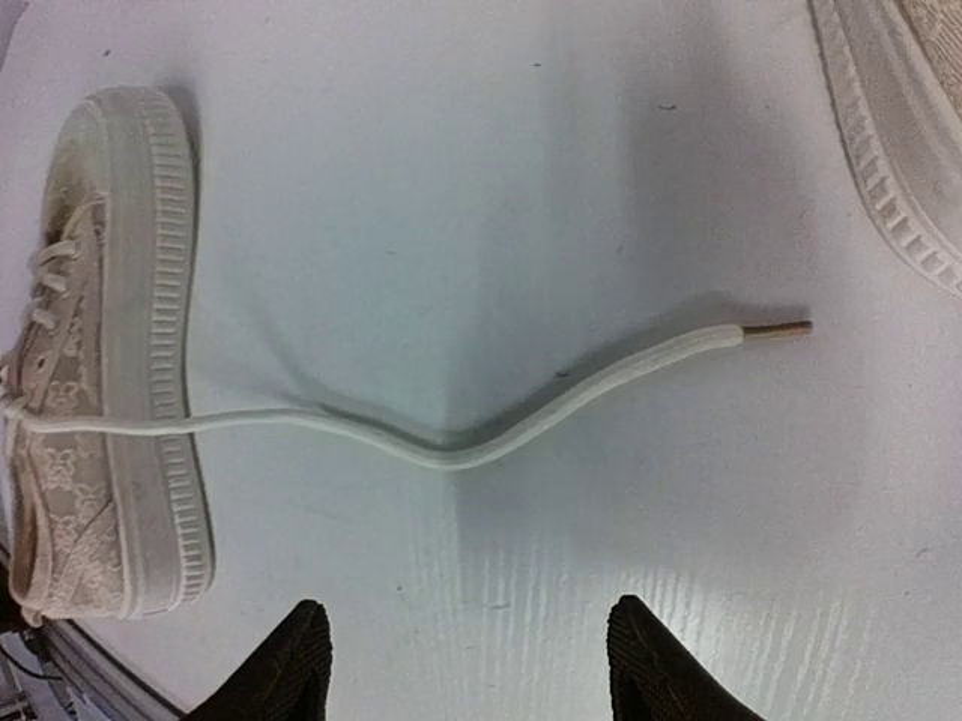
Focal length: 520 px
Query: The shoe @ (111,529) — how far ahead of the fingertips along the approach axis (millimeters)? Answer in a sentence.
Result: That'd be 54 mm.
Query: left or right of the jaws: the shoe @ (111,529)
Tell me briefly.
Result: From what I can see, left.
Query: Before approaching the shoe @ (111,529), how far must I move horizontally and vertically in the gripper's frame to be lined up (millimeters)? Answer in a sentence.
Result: Move 141 mm left and 43 mm down.
